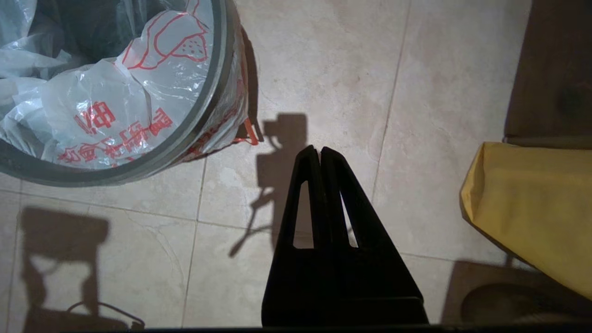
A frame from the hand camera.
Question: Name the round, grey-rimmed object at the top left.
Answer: a lined trash bin

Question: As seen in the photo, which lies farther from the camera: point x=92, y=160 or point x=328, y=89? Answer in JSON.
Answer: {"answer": "point x=328, y=89"}

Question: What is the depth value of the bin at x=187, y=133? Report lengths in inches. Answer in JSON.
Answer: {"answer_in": 10.1}

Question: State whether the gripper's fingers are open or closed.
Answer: closed

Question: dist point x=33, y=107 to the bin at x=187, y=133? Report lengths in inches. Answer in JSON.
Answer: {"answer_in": 5.5}

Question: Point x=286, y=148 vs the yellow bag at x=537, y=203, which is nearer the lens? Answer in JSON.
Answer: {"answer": "yellow bag at x=537, y=203"}

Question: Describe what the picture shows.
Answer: A black gripper points over a beige tiled floor with shadows on it, with a grey-rimmed bin lined with a red-printed plastic bag at the top left and a yellow object at the right edge.

